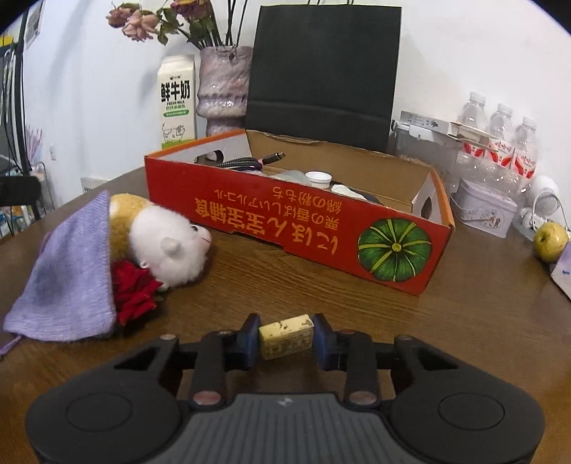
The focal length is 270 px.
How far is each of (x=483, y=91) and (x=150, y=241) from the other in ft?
1.90

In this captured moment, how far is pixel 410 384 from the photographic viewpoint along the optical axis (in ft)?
0.20

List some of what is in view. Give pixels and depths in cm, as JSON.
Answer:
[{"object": "red cardboard box", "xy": [303, 228], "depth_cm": 22.2}]

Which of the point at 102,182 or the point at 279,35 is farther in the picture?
the point at 102,182

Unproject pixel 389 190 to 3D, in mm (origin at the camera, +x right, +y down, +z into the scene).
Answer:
(160, -104, 382)

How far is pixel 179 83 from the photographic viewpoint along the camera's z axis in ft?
1.29

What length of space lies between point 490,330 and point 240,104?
50.5cm

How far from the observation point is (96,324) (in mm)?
124

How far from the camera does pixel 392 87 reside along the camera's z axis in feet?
1.02

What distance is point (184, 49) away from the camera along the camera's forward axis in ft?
1.60

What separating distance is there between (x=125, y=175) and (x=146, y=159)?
232 mm

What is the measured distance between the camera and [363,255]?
8.26 inches

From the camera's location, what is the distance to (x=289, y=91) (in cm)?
38.1

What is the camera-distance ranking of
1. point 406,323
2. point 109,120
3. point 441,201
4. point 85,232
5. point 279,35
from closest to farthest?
point 85,232 → point 406,323 → point 441,201 → point 279,35 → point 109,120

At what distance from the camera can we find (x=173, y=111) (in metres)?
0.42

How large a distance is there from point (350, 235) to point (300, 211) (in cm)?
4.5

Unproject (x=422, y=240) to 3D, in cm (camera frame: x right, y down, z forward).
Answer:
(10.1, -1.3, 17.9)

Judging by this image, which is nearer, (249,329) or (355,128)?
(249,329)
